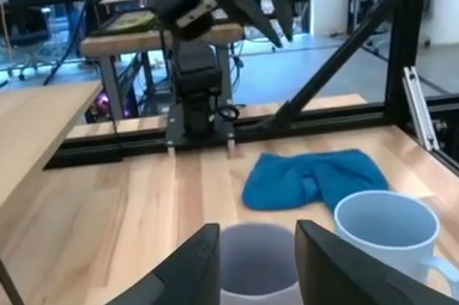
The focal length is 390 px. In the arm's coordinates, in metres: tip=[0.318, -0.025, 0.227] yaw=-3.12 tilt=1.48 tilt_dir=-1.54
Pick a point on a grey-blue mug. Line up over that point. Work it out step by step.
Grey-blue mug: pixel (258, 268)
Where the gripper would land: below the image
Offset right in the image ≈ 0.009 m
Offset up in the image ≈ 0.188 m
Image right, in the arm's axes = (cos(yaw), sin(yaw)) = (cos(-3.12), sin(-3.12)) = (-1.000, -0.022)
Image up, in the arm's axes = (-sin(yaw), cos(yaw)) = (0.022, -1.000)
Move = offset right × image right + offset up × image up = 0.009 × (-1.000, -0.022) + 0.188 × (0.022, -1.000) = (-0.005, -0.188) m
New position = tip + move = (0.318, -0.025) + (-0.005, -0.188) = (0.313, -0.213) m
Distance to move = √((-0.005)² + (-0.188)²) = 0.188 m
Lined up to begin with (within 0.02 m)? 0.188 ≥ 0.02, so no
